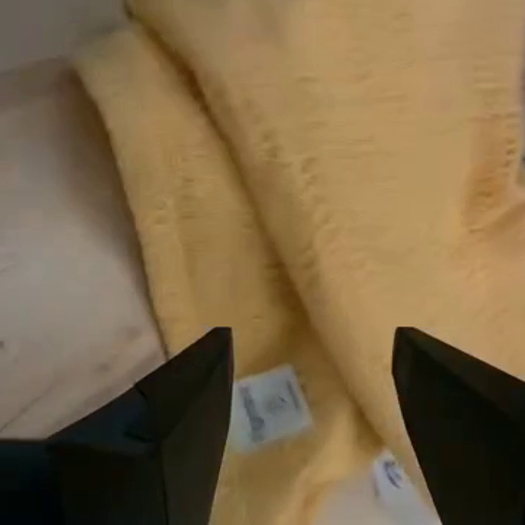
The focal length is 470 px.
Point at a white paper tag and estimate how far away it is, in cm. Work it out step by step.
Location: (270, 416)
Opposite edges: (251, 377), (275, 439)
Apparent size = sqrt((275 - 251)**2 + (439 - 377)**2) = 66 px
True size ~ 2.5 cm
Distance = focal length * true size / apparent size = 470 * 2.5 / 66 = 17.8 cm
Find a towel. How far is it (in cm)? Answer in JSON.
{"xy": [289, 168], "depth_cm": 17.4}
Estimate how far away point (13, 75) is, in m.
0.17
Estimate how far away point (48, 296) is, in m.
0.17
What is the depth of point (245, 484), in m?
0.17
